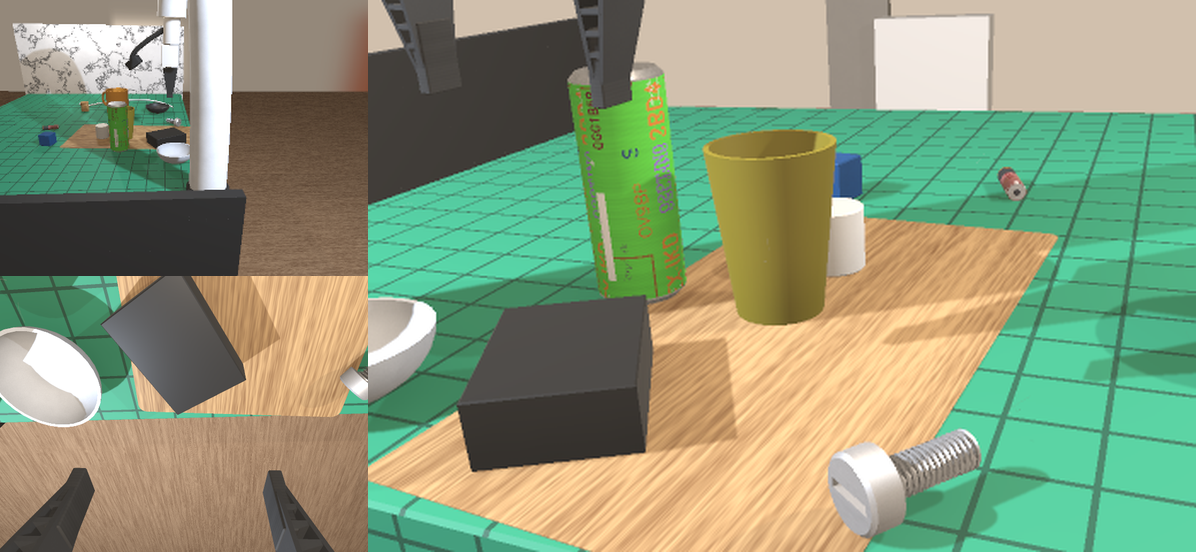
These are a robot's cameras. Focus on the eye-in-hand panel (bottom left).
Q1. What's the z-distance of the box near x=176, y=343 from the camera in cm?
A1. 19.7 cm

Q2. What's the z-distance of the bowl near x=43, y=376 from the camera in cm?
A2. 26.2 cm

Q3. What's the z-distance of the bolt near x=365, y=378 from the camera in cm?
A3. 20.9 cm

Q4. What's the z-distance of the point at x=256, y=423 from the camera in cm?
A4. 121.9 cm

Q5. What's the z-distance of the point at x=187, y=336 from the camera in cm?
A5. 19.3 cm

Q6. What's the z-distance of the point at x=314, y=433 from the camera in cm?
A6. 122.2 cm

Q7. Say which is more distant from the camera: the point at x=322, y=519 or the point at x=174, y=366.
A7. the point at x=322, y=519

